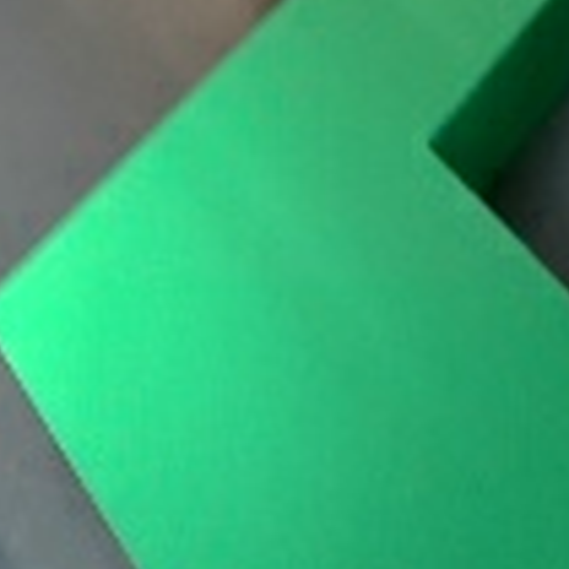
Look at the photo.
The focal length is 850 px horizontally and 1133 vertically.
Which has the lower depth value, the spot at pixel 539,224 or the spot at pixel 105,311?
spot at pixel 105,311
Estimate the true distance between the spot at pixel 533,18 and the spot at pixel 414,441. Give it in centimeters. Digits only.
5.4
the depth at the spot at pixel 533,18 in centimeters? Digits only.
12.4
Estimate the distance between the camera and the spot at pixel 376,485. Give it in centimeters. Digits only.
10.3
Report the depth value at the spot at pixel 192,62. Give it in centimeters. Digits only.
16.6
